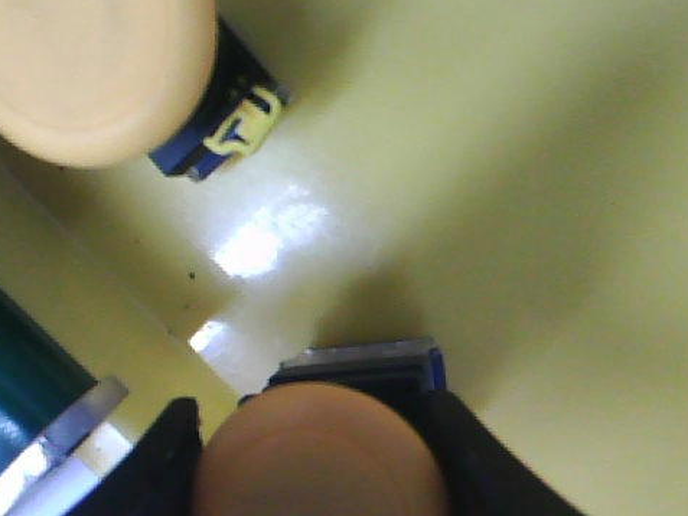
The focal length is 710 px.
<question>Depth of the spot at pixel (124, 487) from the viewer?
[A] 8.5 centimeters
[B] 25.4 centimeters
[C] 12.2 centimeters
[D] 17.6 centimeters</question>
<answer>A</answer>
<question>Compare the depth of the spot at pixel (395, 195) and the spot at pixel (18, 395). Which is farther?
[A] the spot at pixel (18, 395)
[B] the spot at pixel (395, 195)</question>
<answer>B</answer>
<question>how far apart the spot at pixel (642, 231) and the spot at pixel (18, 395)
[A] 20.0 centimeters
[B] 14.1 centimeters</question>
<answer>B</answer>
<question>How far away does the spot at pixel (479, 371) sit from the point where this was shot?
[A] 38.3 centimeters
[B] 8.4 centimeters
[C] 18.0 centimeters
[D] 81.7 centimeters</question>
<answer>C</answer>
